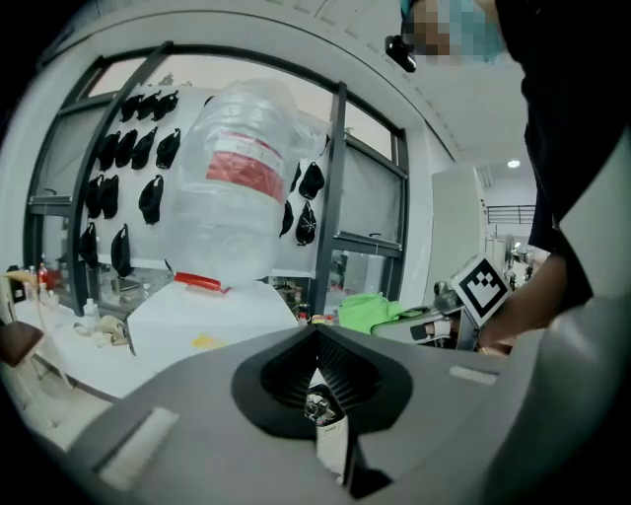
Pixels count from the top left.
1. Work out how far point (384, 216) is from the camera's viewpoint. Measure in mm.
1247
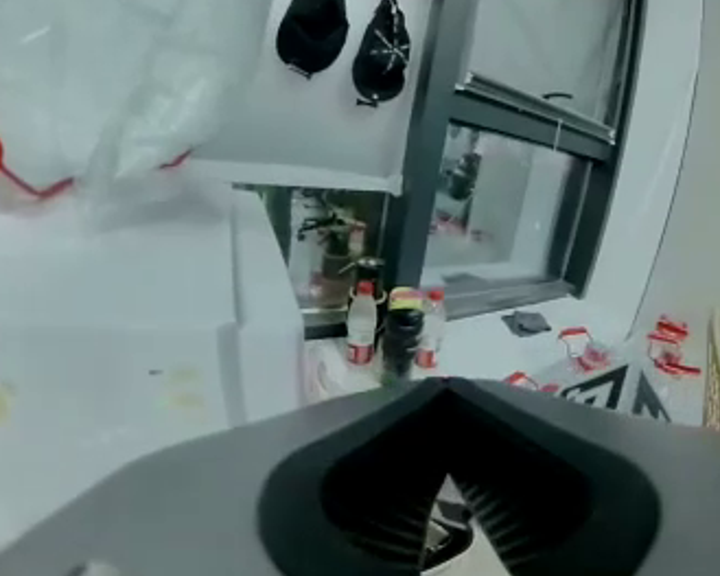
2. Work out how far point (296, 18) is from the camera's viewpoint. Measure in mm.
546
